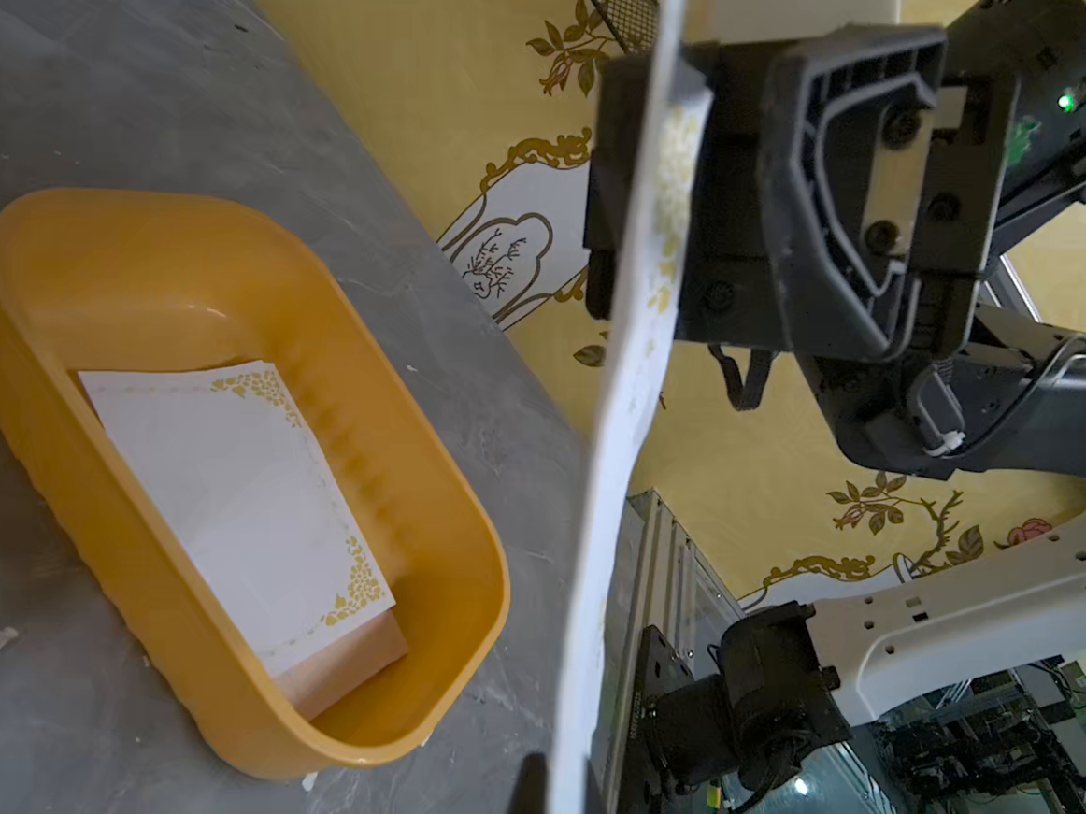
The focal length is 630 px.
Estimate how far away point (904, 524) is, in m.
0.70
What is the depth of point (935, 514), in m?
0.69
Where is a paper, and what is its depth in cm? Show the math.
Location: (212, 437)
Opposite edges: (174, 373), (336, 642)
Size in pixels = √((336 - 174)² + (642 - 373)²) = 314 px
Real size ≈ 14.3 cm
Distance from the camera = focal length · real size / size in pixels = 630 · 14.3 / 314 = 28.7 cm
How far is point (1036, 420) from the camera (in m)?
0.23
